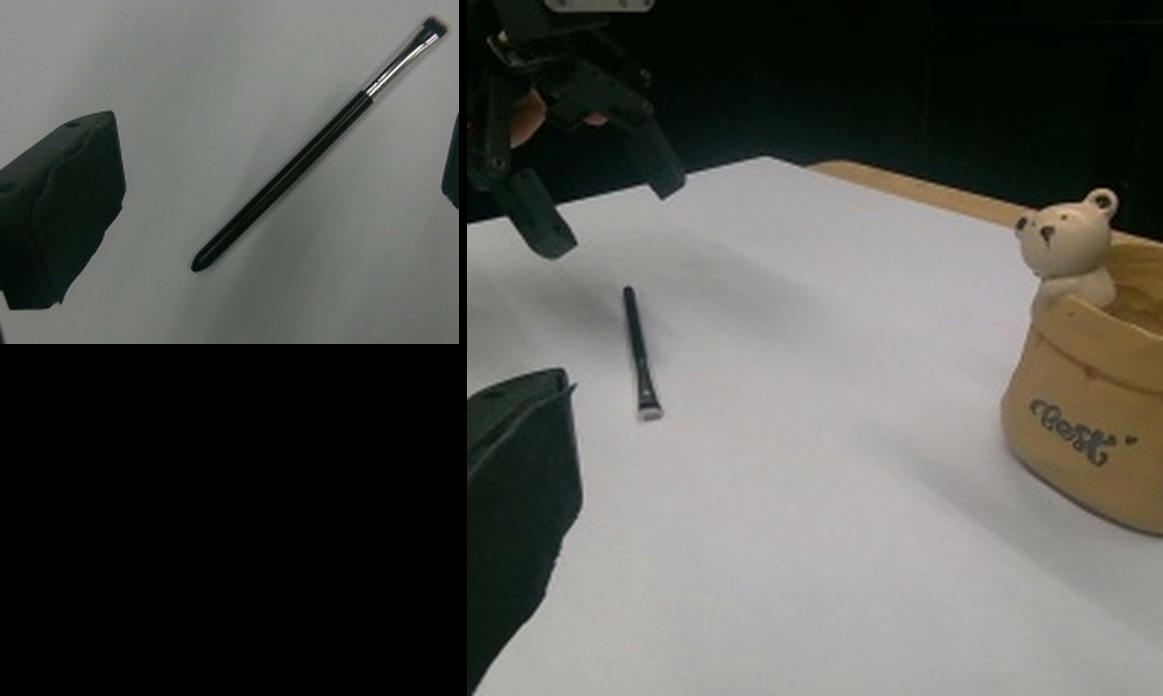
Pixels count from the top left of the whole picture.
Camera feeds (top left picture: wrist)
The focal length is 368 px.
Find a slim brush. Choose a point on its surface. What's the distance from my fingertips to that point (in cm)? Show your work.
Where the fingertips would meet: pixel (290, 148), depth ≈ 11.2 cm
Slim brush: pixel (314, 149), depth ≈ 15.7 cm
Forward = object depth − fingertip depth = 15.7 − 11.2 = 4.5 cm
Right of the fingertips ≈ 1.4 cm
Down from the fingertips ≈ 0.1 cm
Straight-line distance = √(forward² + right² + down²) = √(4.5² + 1.4² + 0.1²) = 4.7 cm
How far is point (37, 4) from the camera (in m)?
0.173
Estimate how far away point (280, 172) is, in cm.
15.8
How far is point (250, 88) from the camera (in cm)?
16.5
